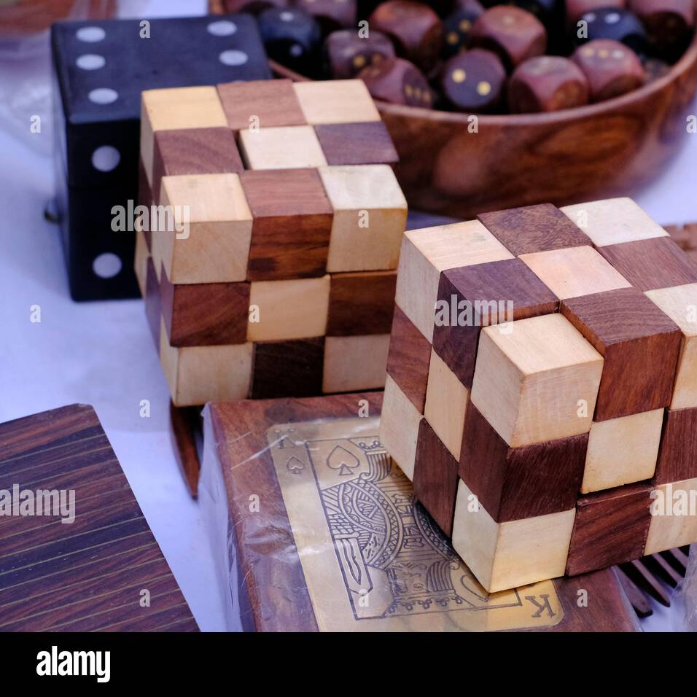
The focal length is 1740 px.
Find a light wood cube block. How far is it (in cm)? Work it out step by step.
Location: (536, 379)
Opposite edges: (480, 333), (590, 425)
Apparent size = sqrt((590 - 480)**2 + (425 - 333)**2) = 143 px
Actual size ~ 2.7 cm
Depth = focal length * actual size / apparent size = 1740 * 2.7 / 143 = 32.9 cm
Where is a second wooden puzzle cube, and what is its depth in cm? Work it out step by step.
Location: (563, 388)
Opposite edges: (509, 213), (614, 562)
Apparent size = sqrt((614 - 509)**2 + (562 - 213)**2) = 364 px
Actual size ~ 7.2 cm
Depth = focal length * actual size / apparent size = 1740 * 7.2 / 364 = 34.4 cm
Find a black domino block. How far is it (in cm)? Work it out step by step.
Location: (119, 117)
Opposite edges: (73, 299), (173, 20)
Apparent size = sqrt((173 - 73)**2 + (299 - 20)**2) = 296 px
Actual size ~ 7.4 cm
Depth = focal length * actual size / apparent size = 1740 * 7.4 / 296 = 43.5 cm
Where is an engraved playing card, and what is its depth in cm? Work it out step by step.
Location: (381, 542)
Opposite edges: (267, 440), (526, 628)
Apparent size = sqrt((526 - 267)**2 + (628 - 440)**2) = 320 px
Actual size ~ 6.5 cm
Depth = focal length * actual size / apparent size = 1740 * 6.5 / 320 = 35.3 cm
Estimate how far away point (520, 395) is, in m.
0.32
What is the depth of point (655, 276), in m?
0.35
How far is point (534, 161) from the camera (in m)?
0.45
